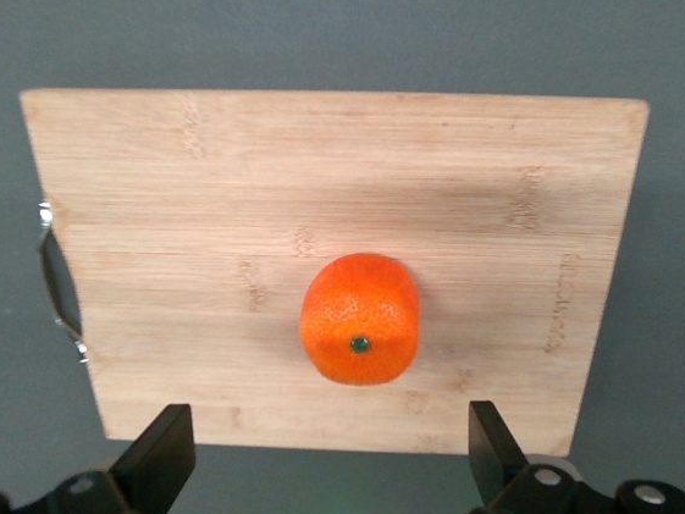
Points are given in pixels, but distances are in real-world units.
[request] Let me check the distance from pixel (x=34, y=3) to pixel (x=440, y=208).
[reply] ~9.4in.
[request] Check whether the distance from the camera to pixel (x=613, y=474) is below 8in. Reply YES or NO.
[reply] NO.
[request] Looking at this photo, what's the depth of pixel (x=269, y=12)?
[reply] ~9.5in.
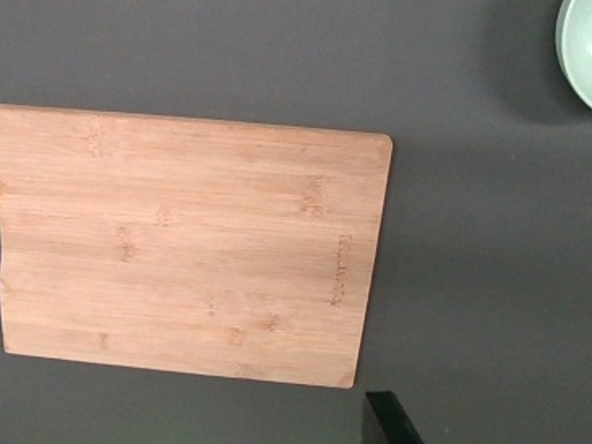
[request] Let me check the distance from pixel (x=274, y=136) to pixel (x=18, y=86).
[reply] ~8.4in.
[request] Check whether the distance from the camera to pixel (x=274, y=136) is below 13in. Reply YES or NO.
[reply] NO.
[request] Looking at this photo, what's the depth of pixel (x=531, y=62)?
[reply] ~19.6in.
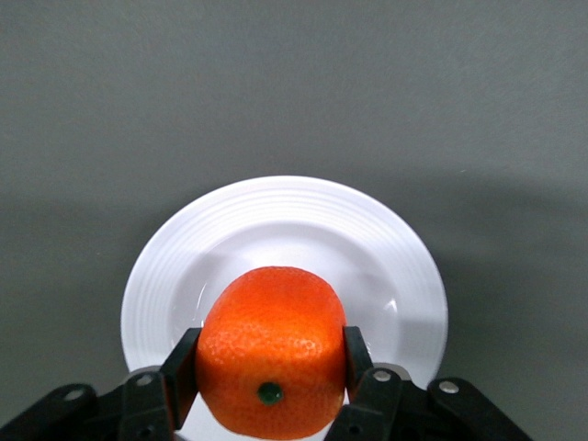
[request] Let me check the distance from pixel (x=528, y=252) to pixel (x=374, y=237).
[reply] ~5.4in.
[request] Check whether the distance from the camera to pixel (x=82, y=374) is below 20in. Reply YES or NO.
[reply] YES.
[request] Looking at this photo, what's the depth of pixel (x=322, y=51)?
[reply] ~9.2in.
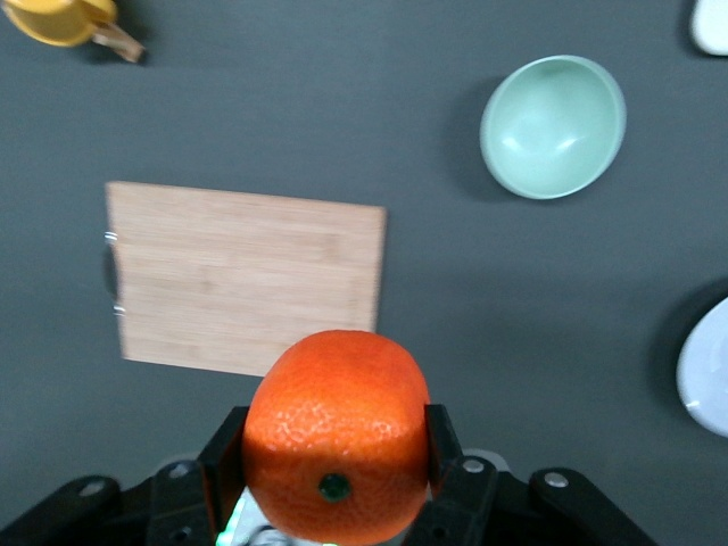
[request] Let me check the distance from pixel (x=367, y=140) to pixel (x=289, y=63).
[reply] ~4.7in.
[request] Check whether the distance from the camera to pixel (x=367, y=140) is below 8.4in. Reply YES or NO.
[reply] NO.
[request] Looking at this photo, what's the depth of pixel (x=575, y=386)?
[reply] ~22.5in.
